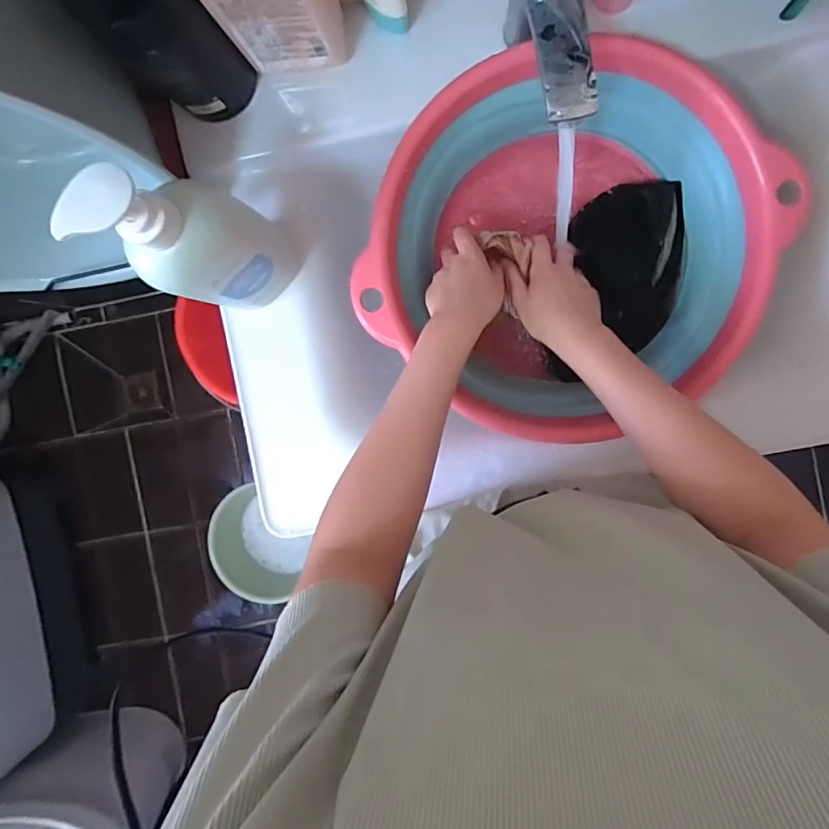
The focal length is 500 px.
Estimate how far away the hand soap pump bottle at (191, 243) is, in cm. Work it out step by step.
Edges: (64, 188), (293, 280)
Real span ≈ 19.2 cm
Span in pixels = √((293 − 64)² + (280 − 188)²) = 247 px
Depth = focal length × real span ÷ span in pixels = 500 × 19.2 ÷ 247 = 38.9 cm
